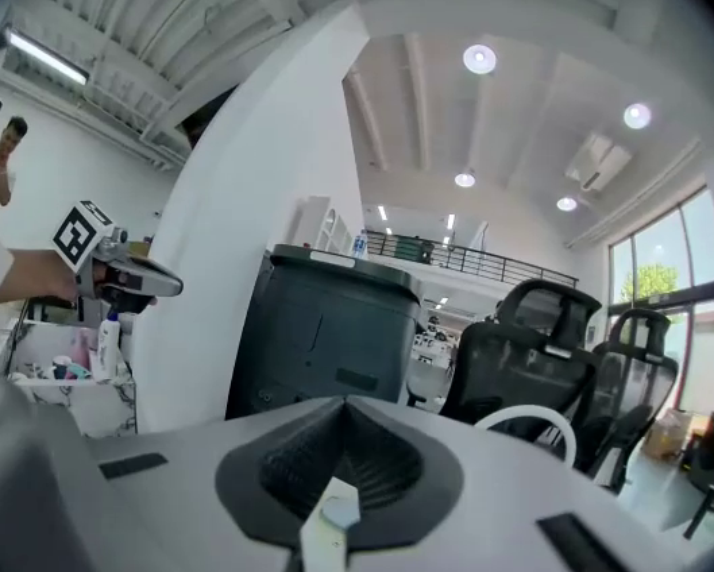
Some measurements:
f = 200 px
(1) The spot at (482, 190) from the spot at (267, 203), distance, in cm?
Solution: 670 centimeters
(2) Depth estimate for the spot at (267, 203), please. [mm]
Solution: 570 millimeters
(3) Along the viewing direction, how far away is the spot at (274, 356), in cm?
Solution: 58 centimeters
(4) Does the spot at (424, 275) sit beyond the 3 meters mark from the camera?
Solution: yes
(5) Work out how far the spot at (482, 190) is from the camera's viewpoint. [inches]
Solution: 209 inches
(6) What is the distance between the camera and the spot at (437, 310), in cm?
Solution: 642 centimeters
